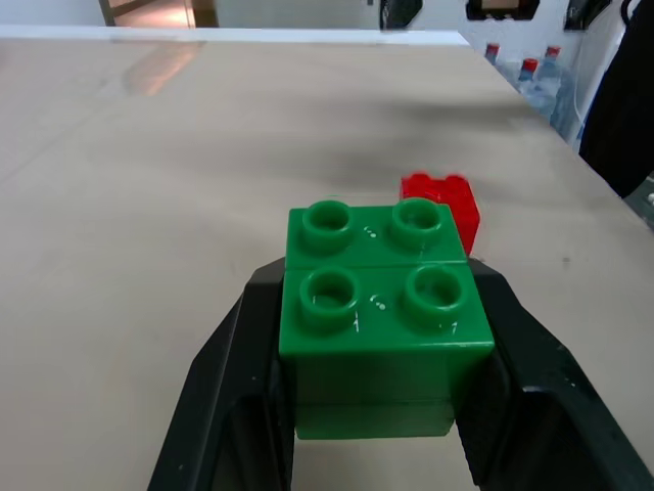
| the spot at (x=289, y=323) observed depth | 0.06 meters |
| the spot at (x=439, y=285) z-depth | 0.07 meters |
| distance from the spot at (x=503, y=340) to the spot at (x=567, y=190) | 0.23 meters |
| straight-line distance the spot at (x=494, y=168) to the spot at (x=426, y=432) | 0.23 meters |
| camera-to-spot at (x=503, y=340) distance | 0.06 meters |
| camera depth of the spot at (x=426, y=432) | 0.08 meters |
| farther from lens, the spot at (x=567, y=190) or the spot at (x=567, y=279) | The spot at (x=567, y=190) |
